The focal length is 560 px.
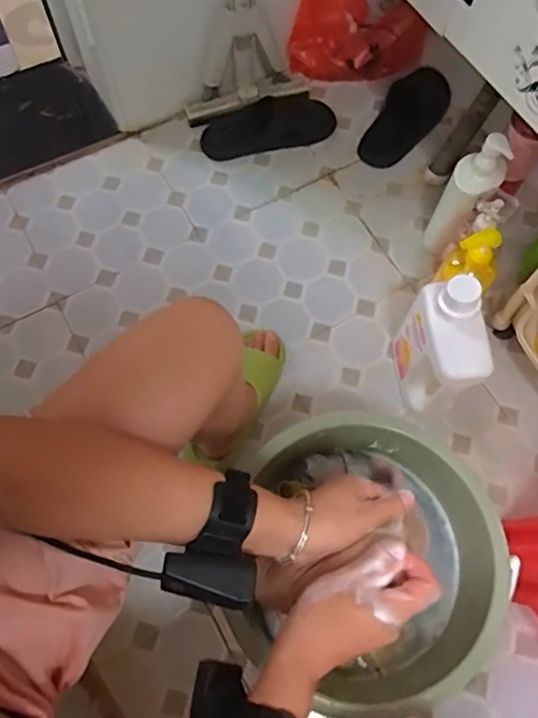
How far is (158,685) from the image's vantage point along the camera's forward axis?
0.82 metres

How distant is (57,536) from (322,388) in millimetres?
637

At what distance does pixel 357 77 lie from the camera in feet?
3.92

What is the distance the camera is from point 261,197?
1.11 meters

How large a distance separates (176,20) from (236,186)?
1.253 ft

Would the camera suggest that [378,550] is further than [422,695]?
No

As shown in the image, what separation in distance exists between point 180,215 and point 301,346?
35.7 centimetres

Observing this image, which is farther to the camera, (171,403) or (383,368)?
(383,368)

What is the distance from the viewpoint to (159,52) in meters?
1.22

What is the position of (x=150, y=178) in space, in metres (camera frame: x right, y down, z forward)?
(-0.235, -0.358, 1.120)

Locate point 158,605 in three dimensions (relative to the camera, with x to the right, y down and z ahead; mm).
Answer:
(-167, 373, 852)

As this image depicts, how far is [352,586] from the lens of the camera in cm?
42.5

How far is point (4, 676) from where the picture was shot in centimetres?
42.6

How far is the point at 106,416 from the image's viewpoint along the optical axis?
45.0cm

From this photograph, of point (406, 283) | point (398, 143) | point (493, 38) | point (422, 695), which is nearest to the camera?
point (422, 695)

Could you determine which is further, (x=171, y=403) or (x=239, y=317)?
(x=239, y=317)

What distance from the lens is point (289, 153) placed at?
1.14 meters

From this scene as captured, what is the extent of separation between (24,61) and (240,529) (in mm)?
1188

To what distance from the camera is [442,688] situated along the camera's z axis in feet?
1.90

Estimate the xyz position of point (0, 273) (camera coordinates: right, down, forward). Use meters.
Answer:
(-0.495, -0.158, 1.038)

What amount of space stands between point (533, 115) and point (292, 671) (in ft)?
2.29

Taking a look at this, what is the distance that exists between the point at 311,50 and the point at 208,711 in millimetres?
1148

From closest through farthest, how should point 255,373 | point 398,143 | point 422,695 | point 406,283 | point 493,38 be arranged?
point 422,695, point 493,38, point 255,373, point 406,283, point 398,143
